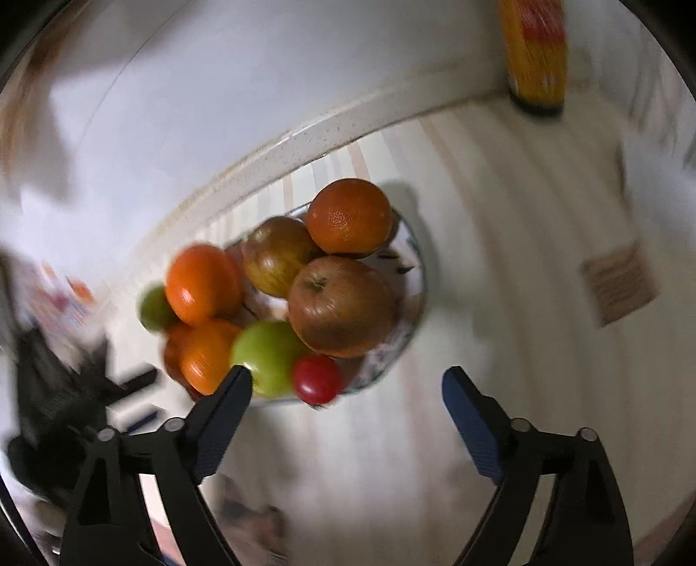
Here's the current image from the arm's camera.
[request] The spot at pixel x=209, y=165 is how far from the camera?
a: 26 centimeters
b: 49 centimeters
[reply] a
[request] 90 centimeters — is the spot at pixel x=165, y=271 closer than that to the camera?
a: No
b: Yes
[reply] b
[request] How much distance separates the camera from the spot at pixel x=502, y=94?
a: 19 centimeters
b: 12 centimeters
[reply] a
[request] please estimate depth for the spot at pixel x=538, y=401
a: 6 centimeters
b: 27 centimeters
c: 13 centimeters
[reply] c
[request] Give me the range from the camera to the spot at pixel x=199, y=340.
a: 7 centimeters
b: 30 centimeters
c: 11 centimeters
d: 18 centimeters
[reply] d
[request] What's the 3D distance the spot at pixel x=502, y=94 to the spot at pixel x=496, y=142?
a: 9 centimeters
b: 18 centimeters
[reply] a
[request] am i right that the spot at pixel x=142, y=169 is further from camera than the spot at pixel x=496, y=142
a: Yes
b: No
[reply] a
